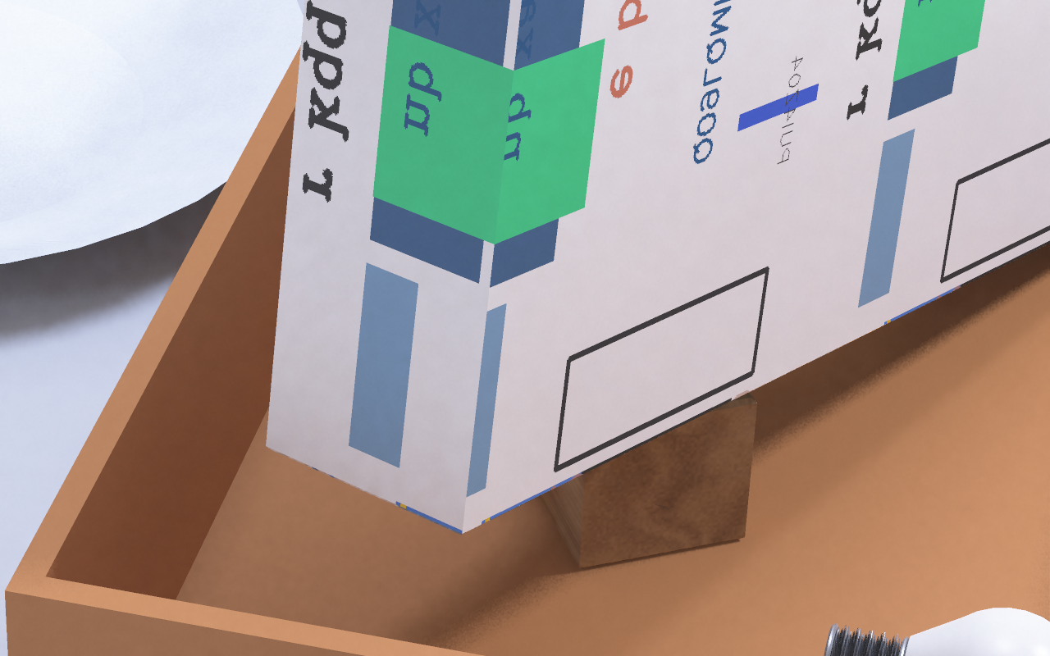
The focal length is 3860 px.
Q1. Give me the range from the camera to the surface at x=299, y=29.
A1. Close to 103.6 cm.

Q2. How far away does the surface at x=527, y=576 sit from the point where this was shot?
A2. The depth is 88.1 cm.

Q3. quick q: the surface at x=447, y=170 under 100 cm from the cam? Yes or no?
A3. yes

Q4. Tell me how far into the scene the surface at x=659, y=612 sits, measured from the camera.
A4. Approximately 87.3 cm.

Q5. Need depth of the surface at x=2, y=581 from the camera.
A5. The depth is 87.7 cm.

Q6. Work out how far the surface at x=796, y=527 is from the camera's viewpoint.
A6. Somewhere near 90.0 cm.

